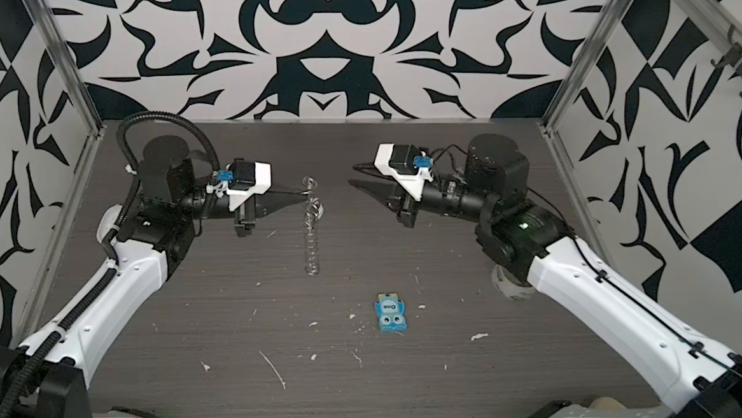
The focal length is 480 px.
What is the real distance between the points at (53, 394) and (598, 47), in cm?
119.1
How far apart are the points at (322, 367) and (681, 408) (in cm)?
53.7
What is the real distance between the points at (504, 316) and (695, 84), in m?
0.523
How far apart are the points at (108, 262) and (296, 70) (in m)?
0.725
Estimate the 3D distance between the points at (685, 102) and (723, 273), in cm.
29.2
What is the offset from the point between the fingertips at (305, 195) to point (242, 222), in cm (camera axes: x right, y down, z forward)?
-8.3, 3.3, -5.1
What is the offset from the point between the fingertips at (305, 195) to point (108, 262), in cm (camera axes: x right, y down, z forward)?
-22.4, 6.9, -14.2
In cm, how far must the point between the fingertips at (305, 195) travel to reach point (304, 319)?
32.8
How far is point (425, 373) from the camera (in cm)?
85.0
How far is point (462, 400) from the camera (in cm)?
81.6
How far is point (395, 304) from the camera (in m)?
0.910
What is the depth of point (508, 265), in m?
0.566
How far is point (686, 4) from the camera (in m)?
0.806
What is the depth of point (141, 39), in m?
1.084
